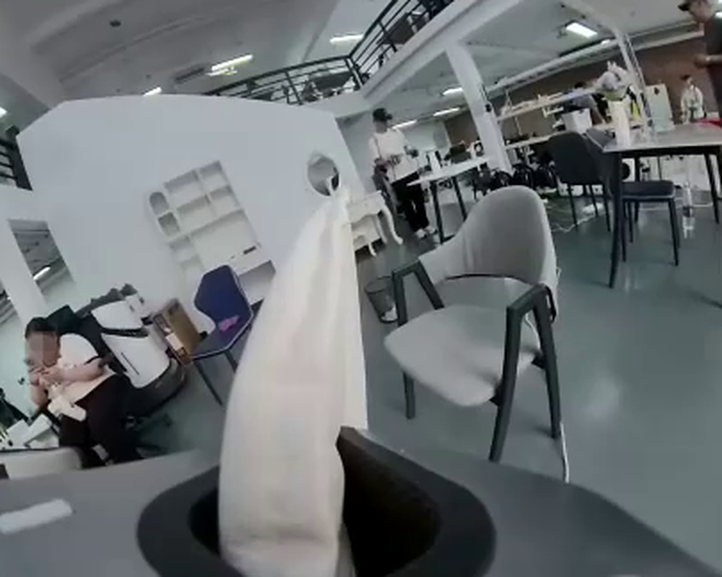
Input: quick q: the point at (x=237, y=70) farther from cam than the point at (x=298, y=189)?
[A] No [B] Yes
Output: B
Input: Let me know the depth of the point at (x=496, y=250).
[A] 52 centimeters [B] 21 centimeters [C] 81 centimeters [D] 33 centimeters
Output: C
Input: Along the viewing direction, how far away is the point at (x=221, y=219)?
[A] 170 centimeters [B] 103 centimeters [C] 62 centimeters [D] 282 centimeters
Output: D
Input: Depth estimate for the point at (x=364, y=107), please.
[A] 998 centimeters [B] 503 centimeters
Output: B
